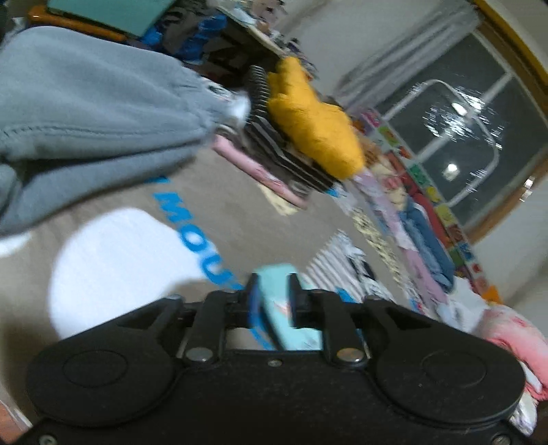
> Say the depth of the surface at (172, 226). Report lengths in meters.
Roughly 0.200 m.
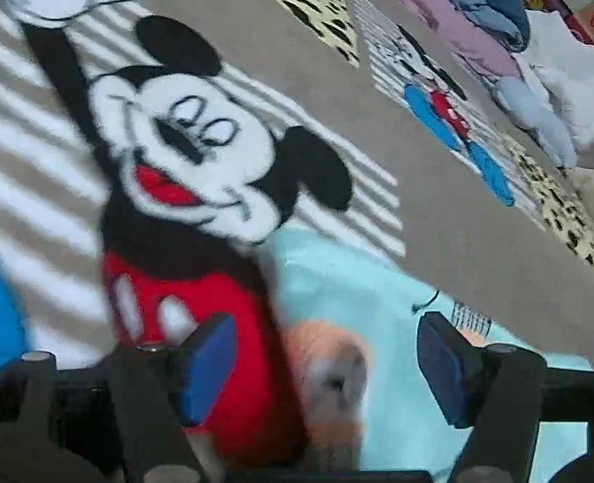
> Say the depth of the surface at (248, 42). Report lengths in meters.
Roughly 0.352 m.
